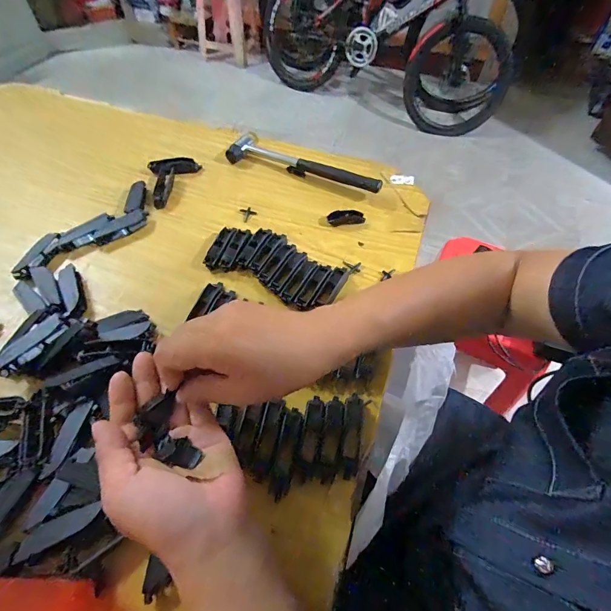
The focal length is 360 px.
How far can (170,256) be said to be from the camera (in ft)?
1.464

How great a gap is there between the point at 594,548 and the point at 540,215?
2.078 m

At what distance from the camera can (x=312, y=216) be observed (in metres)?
0.494

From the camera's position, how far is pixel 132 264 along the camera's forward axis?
43.6cm

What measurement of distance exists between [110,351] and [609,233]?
7.512 ft

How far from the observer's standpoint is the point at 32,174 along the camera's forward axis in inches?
21.25

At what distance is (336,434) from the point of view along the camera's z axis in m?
0.326

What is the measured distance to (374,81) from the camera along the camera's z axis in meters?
2.393

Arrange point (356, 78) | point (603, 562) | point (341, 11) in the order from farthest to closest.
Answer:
point (356, 78)
point (341, 11)
point (603, 562)

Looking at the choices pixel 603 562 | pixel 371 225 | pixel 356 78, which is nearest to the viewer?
pixel 603 562

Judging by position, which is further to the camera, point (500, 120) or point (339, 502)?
point (500, 120)

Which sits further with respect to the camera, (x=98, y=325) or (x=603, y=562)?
(x=98, y=325)

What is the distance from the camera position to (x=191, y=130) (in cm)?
60.9

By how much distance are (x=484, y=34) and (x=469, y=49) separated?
0.091 metres

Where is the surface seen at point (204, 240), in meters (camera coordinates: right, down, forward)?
(-0.132, -0.085, 0.464)

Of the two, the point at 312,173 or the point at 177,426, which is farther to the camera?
the point at 312,173

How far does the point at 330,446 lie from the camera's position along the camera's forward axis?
1.049 ft

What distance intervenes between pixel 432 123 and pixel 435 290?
2.283 meters

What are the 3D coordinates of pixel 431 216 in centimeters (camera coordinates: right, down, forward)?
(68.6, -48.2, 193.3)

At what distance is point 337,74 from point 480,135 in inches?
39.85

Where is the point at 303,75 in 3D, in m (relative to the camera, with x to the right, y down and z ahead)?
(-0.015, -1.588, 2.452)

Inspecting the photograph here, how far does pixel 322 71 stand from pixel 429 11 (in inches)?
28.57

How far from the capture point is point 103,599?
0.246 metres
